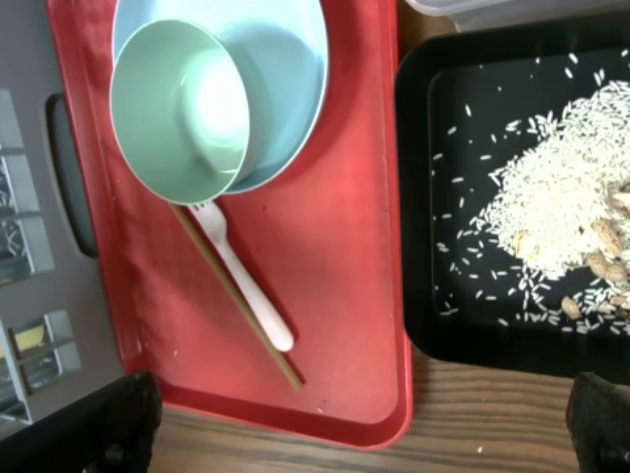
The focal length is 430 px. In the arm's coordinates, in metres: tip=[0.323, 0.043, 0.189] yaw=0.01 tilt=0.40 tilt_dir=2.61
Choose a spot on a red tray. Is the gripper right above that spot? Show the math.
Red tray: pixel (313, 225)
Spot straight below the gripper: (468, 226)
Offset right in the picture ≈ -0.113 m
Offset up in the picture ≈ -0.008 m
Picture right, in the arm's axes = (cos(yaw), sin(yaw)) = (cos(0.01), sin(0.01)) = (1.000, 0.010)
Picture up, in the arm's axes = (-sin(yaw), cos(yaw)) = (-0.010, 1.000)
Move = offset right × picture right + offset up × picture up = -0.113 × (1.000, 0.010) + (-0.008) × (-0.010, 1.000) = (-0.113, -0.009) m
Target = tip + move = (0.323, 0.043) + (-0.113, -0.009) = (0.210, 0.034) m
Length of the move = √((-0.113)² + (-0.009)²) = 0.113 m
Lined up (within 0.02 m)? 0.113 ≥ 0.02, so no
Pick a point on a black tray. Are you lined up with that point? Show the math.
Black tray: pixel (453, 67)
Spot straight below the gripper: (468, 226)
Offset right in the picture ≈ -0.014 m
Offset up in the picture ≈ 0.096 m
Picture right, in the arm's axes = (cos(yaw), sin(yaw)) = (cos(0.01), sin(0.01)) = (1.000, 0.010)
Picture up, in the arm's axes = (-sin(yaw), cos(yaw)) = (-0.010, 1.000)
Move = offset right × picture right + offset up × picture up = -0.014 × (1.000, 0.010) + 0.096 × (-0.010, 1.000) = (-0.015, 0.096) m
Target = tip + move = (0.323, 0.043) + (-0.015, 0.096) = (0.308, 0.139) m
Length of the move = √((-0.015)² + 0.096²) = 0.097 m
Lined up (within 0.02 m)? 0.097 ≥ 0.02, so no
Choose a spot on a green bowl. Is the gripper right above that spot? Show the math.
Green bowl: pixel (179, 99)
Spot straight below the gripper: (468, 226)
Offset right in the picture ≈ -0.224 m
Offset up in the picture ≈ 0.084 m
Picture right, in the arm's axes = (cos(yaw), sin(yaw)) = (cos(0.01), sin(0.01)) = (1.000, 0.010)
Picture up, in the arm's axes = (-sin(yaw), cos(yaw)) = (-0.010, 1.000)
Move = offset right × picture right + offset up × picture up = -0.224 × (1.000, 0.010) + 0.084 × (-0.010, 1.000) = (-0.225, 0.082) m
Target = tip + move = (0.323, 0.043) + (-0.225, 0.082) = (0.098, 0.125) m
Length of the move = √((-0.225)² + 0.082²) = 0.239 m
Lined up (within 0.02 m)? 0.239 ≥ 0.02, so no
